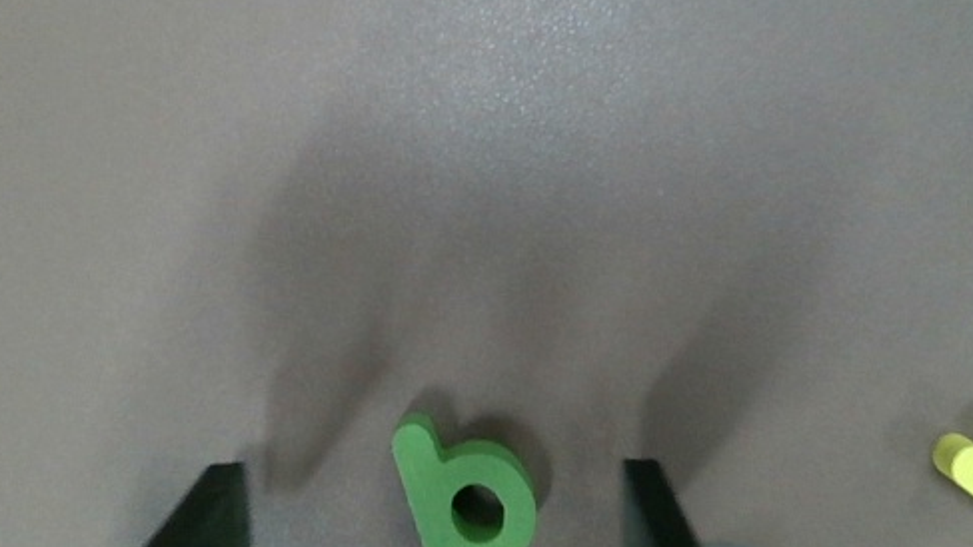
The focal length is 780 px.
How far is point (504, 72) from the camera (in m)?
0.155
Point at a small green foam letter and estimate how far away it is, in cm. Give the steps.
Position in the image: (462, 544)
Endpoints: (409, 505), (523, 468)
Size in pixels = sqrt((523 - 409)^2 + (505 - 468)^2) = 120 px
Physical size: about 2.4 cm
Depth = focal length * physical size / size in pixels = 780 * 2.4 / 120 = 15.6 cm
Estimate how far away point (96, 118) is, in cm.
15.9
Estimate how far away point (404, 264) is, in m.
0.158
